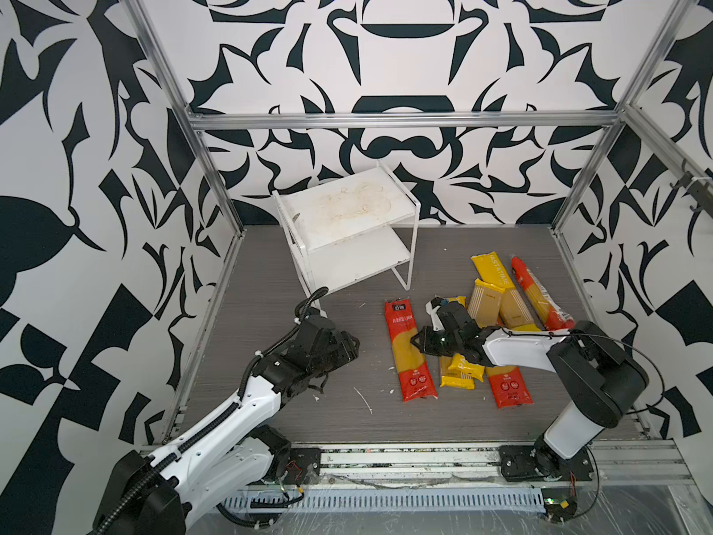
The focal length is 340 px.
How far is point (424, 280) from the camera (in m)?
1.101
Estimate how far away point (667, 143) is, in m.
0.795
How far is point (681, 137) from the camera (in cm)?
77.4
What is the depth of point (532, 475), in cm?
74.0
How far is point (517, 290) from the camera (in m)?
1.043
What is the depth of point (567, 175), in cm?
113.3
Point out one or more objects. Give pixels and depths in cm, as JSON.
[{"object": "white slotted cable duct", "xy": [351, 498], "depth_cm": 72.1}]
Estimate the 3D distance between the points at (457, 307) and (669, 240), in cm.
54.6
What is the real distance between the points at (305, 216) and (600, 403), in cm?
66.1
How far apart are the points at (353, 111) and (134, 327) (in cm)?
77.8
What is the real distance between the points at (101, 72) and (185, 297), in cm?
56.3
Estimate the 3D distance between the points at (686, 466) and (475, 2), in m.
1.147
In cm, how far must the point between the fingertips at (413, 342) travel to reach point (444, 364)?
10.3
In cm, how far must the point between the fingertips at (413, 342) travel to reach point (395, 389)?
13.6
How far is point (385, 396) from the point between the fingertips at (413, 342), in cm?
16.0
